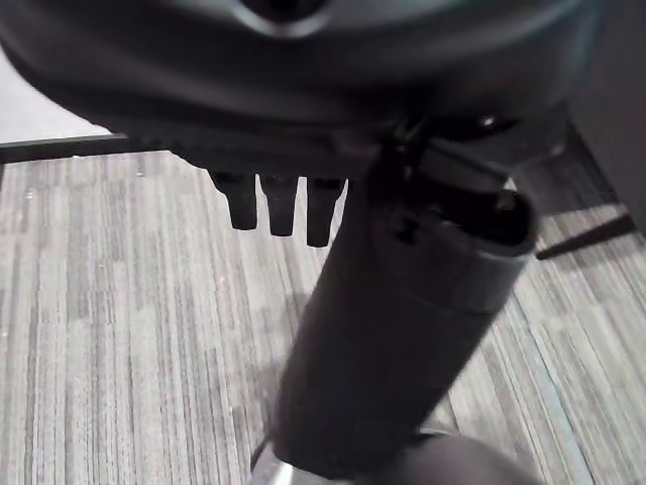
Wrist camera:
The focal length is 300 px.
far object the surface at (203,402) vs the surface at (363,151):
The surface at (203,402).
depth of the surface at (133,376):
0.57 m.
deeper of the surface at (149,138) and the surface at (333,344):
The surface at (333,344).
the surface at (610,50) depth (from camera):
0.51 m.
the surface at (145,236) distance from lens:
0.67 m.
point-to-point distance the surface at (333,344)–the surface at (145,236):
0.69 m.
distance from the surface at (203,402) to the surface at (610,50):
0.95 m.
